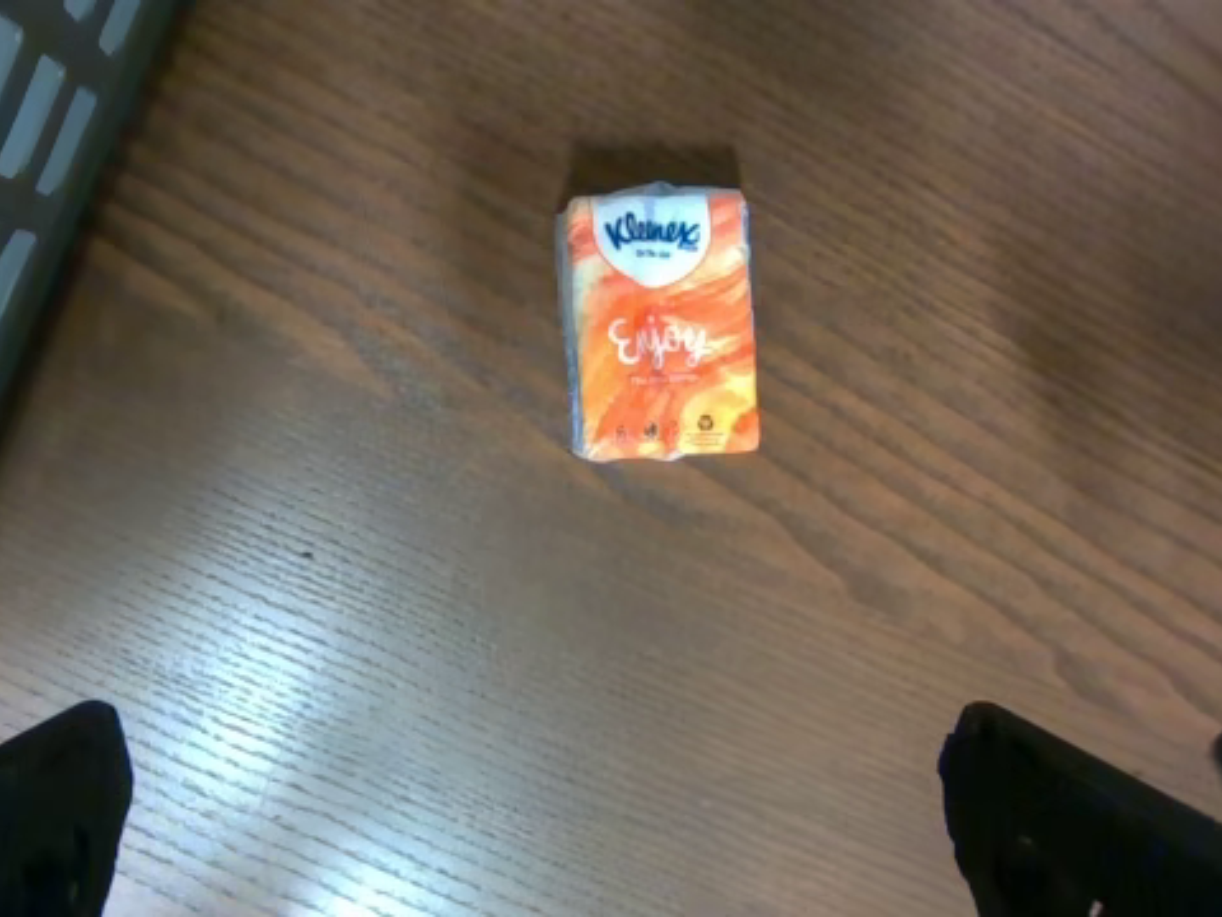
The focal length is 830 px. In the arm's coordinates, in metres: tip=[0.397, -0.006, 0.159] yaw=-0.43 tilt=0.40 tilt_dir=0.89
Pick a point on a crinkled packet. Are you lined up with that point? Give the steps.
Crinkled packet: at (650, 240)
Spot straight below the gripper: (468, 531)
Offset right in the image ≈ 0.049 m
Offset up in the image ≈ 0.086 m
Image right, in the arm's axes = (cos(yaw), sin(yaw)) = (cos(-0.43), sin(-0.43)) = (0.909, -0.417)
Image up, in the arm's axes = (-sin(yaw), cos(yaw)) = (0.417, 0.909)
Move = offset right × image right + offset up × image up = 0.049 × (0.909, -0.417) + 0.086 × (0.417, 0.909) = (0.080, 0.058) m
New position = tip + move = (0.397, -0.006) + (0.080, 0.058) = (0.477, 0.052) m
Length of the move = √(0.080² + 0.058²) = 0.099 m
Lined up (within 0.02 m)? 0.099 ≥ 0.02, so no
